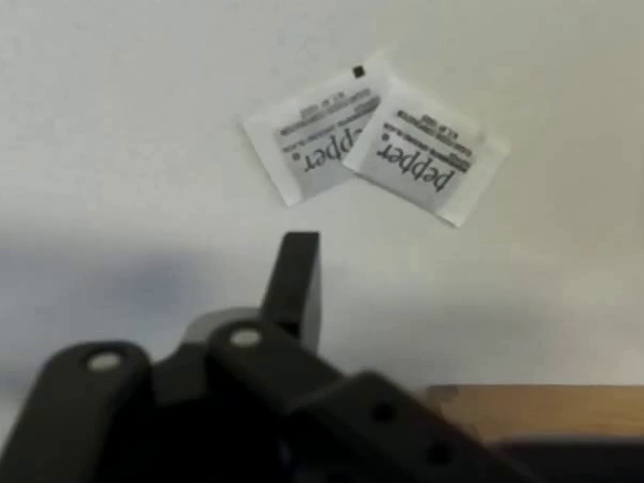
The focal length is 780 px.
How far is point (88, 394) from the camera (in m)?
0.100
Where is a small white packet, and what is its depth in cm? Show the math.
Position in the image: (425, 152)
Opposite edges: (402, 197), (453, 108)
Size in the image = sqrt((453 - 402)^2 + (197 - 108)^2) = 103 px
Real size: about 2.7 cm
Depth = focal length * real size / size in the image = 780 * 2.7 / 103 = 20.4 cm
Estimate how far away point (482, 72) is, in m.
0.198
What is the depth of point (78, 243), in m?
0.190
